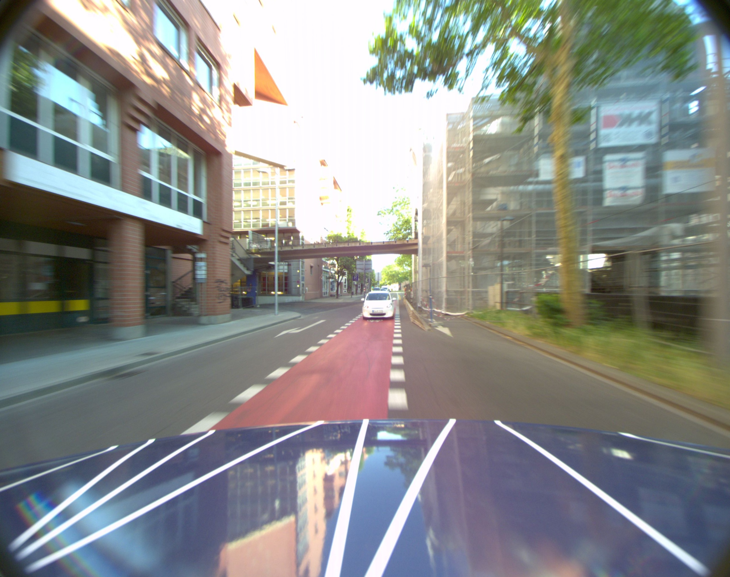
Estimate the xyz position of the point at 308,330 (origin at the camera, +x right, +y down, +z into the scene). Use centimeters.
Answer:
(-246, 167, 1098)

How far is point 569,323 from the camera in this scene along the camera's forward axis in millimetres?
6368

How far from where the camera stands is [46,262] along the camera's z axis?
406 inches

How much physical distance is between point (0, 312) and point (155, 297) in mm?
5004

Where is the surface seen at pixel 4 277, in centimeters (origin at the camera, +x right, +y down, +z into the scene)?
(-1372, -53, 971)

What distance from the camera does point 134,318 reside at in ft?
25.7

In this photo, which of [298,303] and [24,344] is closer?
[24,344]

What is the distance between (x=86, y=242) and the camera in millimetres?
9904

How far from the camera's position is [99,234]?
9.12 metres

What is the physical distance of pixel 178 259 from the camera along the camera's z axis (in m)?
17.0

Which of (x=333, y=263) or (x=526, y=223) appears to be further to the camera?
(x=333, y=263)

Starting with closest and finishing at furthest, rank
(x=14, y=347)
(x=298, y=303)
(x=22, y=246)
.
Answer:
(x=14, y=347) < (x=22, y=246) < (x=298, y=303)

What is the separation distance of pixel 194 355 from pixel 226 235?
6.25 metres

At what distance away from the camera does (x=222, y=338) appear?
8.84 m

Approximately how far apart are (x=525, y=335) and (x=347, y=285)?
2000 inches

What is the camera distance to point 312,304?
2696 cm

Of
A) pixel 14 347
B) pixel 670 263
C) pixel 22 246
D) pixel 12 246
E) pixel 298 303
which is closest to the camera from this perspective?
pixel 14 347

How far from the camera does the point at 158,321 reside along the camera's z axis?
1237cm

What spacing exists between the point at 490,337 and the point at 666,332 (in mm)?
4231

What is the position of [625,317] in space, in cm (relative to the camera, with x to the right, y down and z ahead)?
(573, 59, 568)

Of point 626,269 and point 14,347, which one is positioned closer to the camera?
point 14,347

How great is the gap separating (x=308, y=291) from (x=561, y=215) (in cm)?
3069

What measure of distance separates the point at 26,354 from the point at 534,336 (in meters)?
13.5
